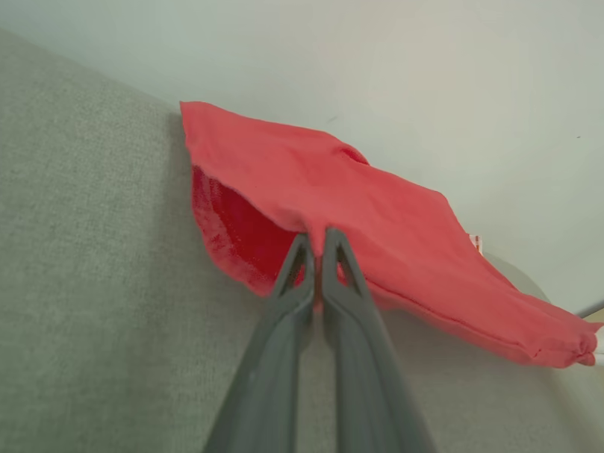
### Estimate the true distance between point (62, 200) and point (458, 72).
Close to 45.3 cm.

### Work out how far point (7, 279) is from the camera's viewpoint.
It's 13.2 cm away.

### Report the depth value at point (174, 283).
Its depth is about 17.6 cm.

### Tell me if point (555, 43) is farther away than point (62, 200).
yes

